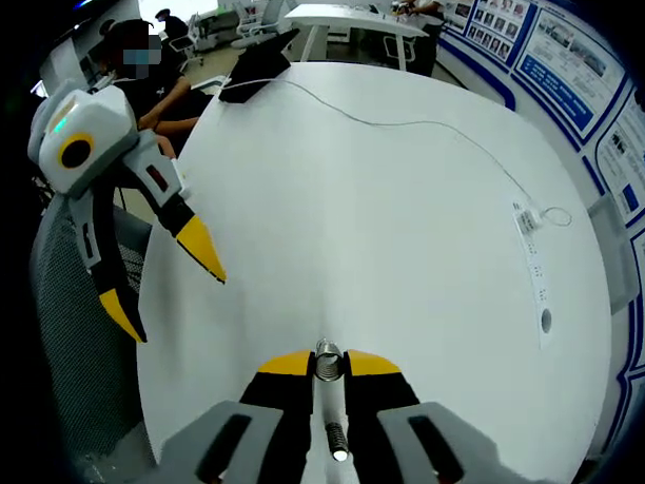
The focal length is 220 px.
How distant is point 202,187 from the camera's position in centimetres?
27.3

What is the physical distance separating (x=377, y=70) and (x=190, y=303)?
662mm

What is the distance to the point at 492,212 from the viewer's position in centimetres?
27.6

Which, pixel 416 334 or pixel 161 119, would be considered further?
pixel 161 119

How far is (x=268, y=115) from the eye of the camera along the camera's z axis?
34.2cm

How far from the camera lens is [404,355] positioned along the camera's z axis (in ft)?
0.64

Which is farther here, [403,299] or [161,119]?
[161,119]

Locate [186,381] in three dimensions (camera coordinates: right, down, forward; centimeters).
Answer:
(-15.0, 14.9, 17.2)

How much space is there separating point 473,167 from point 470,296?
0.24 m

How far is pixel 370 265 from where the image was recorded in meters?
0.23

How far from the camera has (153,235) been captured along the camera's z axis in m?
0.24

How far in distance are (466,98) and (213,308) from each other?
767 mm

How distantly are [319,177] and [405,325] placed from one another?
0.21 metres

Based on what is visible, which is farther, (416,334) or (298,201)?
(298,201)

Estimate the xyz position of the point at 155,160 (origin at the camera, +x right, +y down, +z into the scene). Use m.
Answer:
(-0.117, -0.057, 0.115)

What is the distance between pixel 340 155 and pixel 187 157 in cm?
25.0

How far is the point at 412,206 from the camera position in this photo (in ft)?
0.88

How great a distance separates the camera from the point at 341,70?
44.3 centimetres

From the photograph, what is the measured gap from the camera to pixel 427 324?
0.21 metres

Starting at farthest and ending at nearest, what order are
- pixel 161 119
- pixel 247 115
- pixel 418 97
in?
pixel 161 119
pixel 418 97
pixel 247 115

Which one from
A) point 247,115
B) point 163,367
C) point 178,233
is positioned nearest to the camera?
point 178,233

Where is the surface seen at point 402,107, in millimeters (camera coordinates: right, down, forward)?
(160, -278, 374)

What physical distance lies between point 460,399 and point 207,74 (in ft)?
5.48
